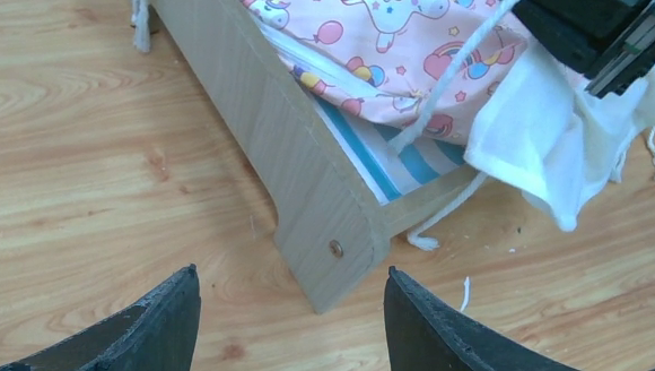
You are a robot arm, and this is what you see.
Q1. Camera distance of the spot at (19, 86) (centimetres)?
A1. Around 41.4 centimetres.

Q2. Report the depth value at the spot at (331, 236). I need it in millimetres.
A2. Depth: 313 millimetres.

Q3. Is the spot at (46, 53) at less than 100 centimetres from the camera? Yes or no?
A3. yes

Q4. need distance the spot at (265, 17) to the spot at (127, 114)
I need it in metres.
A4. That's roughly 0.179 metres.

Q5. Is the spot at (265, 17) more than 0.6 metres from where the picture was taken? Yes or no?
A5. no

